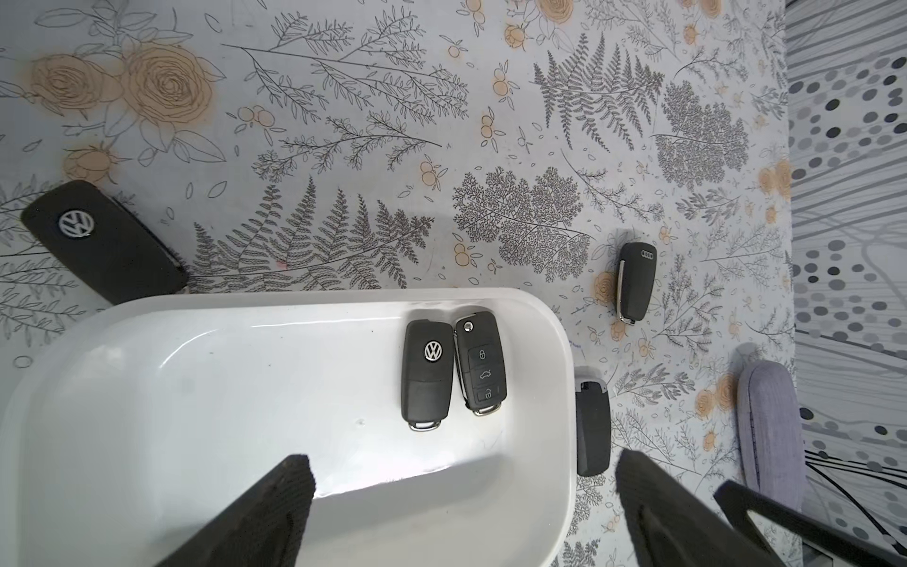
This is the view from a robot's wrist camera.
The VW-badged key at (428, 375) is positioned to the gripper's left.
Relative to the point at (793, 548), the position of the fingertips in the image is higher.
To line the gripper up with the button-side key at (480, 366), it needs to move 1.5 centimetres to the right.
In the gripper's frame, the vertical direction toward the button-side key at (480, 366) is down.
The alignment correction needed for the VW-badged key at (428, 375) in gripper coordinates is 2.0 centimetres to the left and 5.6 centimetres down.
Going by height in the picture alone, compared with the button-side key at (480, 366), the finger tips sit lower.
